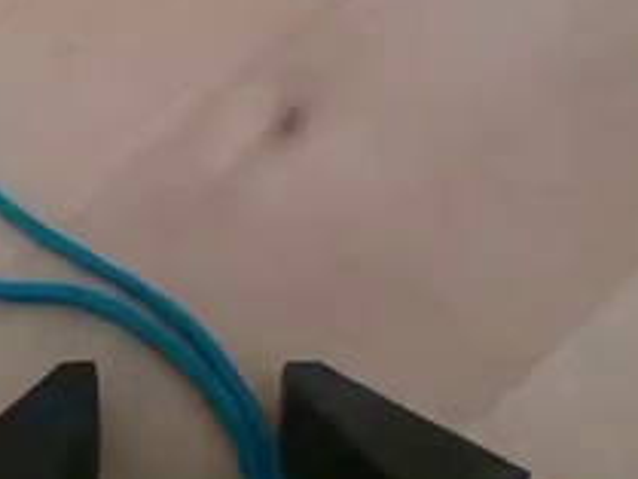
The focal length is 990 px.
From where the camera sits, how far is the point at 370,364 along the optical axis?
0.114 meters

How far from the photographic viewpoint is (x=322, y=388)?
0.331 ft

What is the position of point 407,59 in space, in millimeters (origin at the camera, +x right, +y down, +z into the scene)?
(10, -21, 122)

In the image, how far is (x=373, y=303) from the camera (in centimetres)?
11.6

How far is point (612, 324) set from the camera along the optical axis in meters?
0.122

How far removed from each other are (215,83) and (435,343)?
39mm

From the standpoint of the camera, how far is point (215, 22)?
11.7 cm

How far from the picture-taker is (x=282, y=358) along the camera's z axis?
11.2 centimetres

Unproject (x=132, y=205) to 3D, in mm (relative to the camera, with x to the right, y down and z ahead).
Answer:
(-21, -4, 111)

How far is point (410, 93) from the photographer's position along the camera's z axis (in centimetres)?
12.1

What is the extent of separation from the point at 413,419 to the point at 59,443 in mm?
32

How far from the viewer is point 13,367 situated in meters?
0.104

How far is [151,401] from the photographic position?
10.7cm

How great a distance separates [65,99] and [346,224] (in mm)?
35

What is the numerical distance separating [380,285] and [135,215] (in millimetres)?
29

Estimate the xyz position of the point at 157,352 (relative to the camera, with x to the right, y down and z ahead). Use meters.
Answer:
(-0.018, 0.012, 0.108)

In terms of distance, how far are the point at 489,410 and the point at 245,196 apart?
0.119 feet

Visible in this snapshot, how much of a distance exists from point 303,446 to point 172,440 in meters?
0.016
